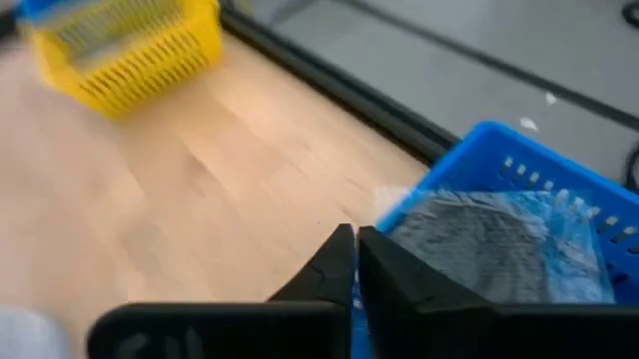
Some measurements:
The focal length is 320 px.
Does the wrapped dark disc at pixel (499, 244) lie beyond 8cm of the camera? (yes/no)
yes
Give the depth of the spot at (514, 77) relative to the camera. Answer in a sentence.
The spot at (514, 77) is at a depth of 102.6cm.
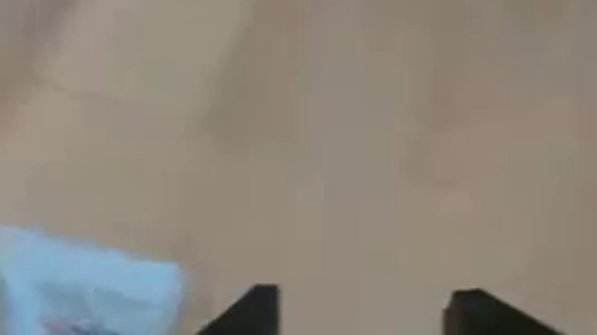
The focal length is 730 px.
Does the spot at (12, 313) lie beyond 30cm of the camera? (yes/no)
no
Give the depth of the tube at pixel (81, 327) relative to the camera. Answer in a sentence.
The tube at pixel (81, 327) is at a depth of 15.7cm.
